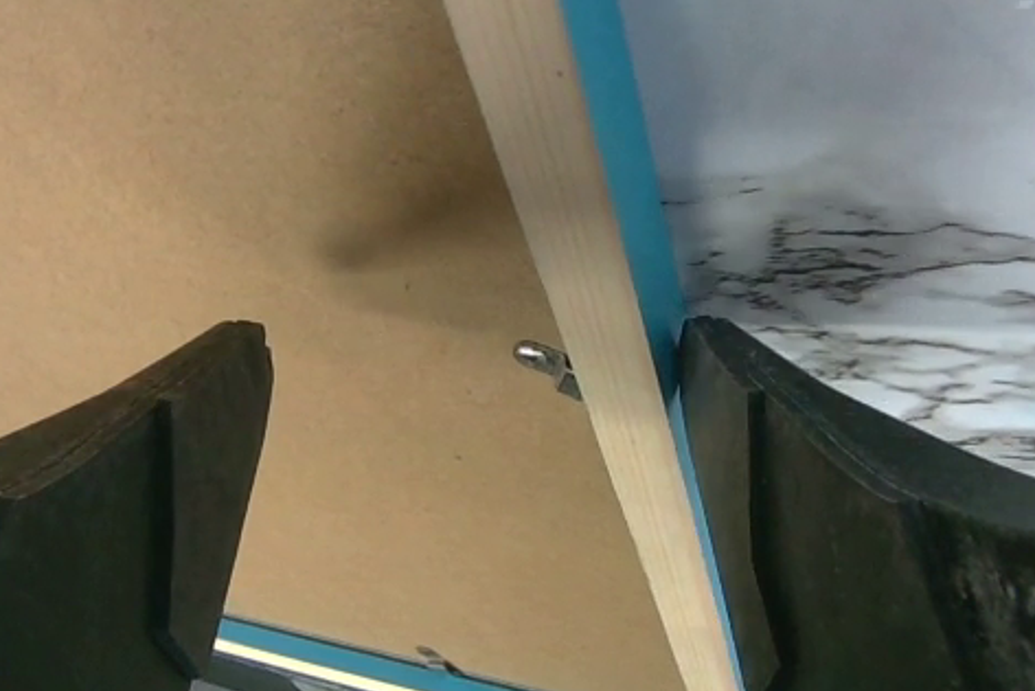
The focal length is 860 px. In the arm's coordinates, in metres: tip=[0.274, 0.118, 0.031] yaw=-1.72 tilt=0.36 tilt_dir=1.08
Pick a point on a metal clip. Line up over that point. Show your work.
Metal clip: at (549, 363)
Where the gripper would land: (498, 286)
Offset right in the image ≈ 0.011 m
Offset up in the image ≈ -0.017 m
Image right, in the arm's axes = (cos(yaw), sin(yaw)) = (cos(-1.72), sin(-1.72)) = (-0.149, -0.989)
Image up, in the arm's axes = (-sin(yaw), cos(yaw)) = (0.989, -0.149)
Move = offset right × image right + offset up × image up = 0.011 × (-0.149, -0.989) + (-0.017) × (0.989, -0.149) = (-0.018, -0.008) m
New position = tip + move = (0.274, 0.118) + (-0.018, -0.008) = (0.256, 0.110) m
Length of the move = √((-0.018)² + (-0.008)²) = 0.01970 m
Lined up before the move (within 0.02 m)? 0.01970 < 0.02, so yes
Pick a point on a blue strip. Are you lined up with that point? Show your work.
Blue strip: at (387, 670)
Where the gripper would land: (498, 286)
Offset right in the image ≈ -0.046 m
Offset up in the image ≈ -0.213 m
Image right, in the arm's axes = (cos(yaw), sin(yaw)) = (cos(-1.72), sin(-1.72)) = (-0.149, -0.989)
Image up, in the arm's axes = (-sin(yaw), cos(yaw)) = (0.989, -0.149)
Move = offset right × image right + offset up × image up = -0.046 × (-0.149, -0.989) + (-0.213) × (0.989, -0.149) = (-0.204, 0.077) m
New position = tip + move = (0.274, 0.118) + (-0.204, 0.077) = (0.070, 0.195) m
Length of the move = √((-0.204)² + 0.077²) = 0.218 m
Lined up (within 0.02 m)? 0.218 ≥ 0.02, so no
